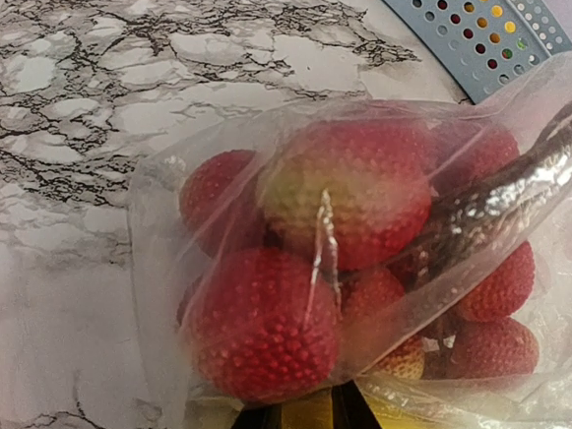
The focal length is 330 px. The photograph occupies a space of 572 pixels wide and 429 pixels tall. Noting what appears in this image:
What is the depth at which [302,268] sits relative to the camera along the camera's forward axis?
73mm

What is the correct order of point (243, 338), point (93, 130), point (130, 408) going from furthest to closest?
point (93, 130), point (130, 408), point (243, 338)

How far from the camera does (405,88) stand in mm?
208

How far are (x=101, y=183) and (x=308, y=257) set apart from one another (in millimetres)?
96

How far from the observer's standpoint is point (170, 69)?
14.5 centimetres

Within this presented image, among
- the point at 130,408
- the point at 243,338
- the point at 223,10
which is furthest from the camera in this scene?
the point at 223,10

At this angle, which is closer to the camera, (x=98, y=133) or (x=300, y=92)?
(x=98, y=133)

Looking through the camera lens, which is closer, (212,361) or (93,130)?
(212,361)

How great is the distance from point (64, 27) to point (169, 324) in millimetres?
155

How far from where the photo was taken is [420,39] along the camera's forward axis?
0.236 m

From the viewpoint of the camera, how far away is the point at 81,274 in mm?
109

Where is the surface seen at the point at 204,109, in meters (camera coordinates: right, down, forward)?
(-0.038, -0.048, 0.147)

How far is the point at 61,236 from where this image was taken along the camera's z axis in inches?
4.31

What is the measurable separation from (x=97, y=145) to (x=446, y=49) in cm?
25.1

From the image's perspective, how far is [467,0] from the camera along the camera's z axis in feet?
0.589

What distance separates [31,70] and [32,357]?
127 millimetres

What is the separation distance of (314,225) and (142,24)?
0.493 ft

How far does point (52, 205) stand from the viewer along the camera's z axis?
111mm

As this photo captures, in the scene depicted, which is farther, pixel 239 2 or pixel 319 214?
pixel 239 2

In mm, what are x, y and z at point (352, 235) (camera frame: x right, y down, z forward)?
(15, 5, 72)

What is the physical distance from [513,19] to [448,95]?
8.2 centimetres

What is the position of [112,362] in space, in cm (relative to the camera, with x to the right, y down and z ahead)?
(-6.6, 5.5, 10.5)

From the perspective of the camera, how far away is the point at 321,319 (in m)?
0.070
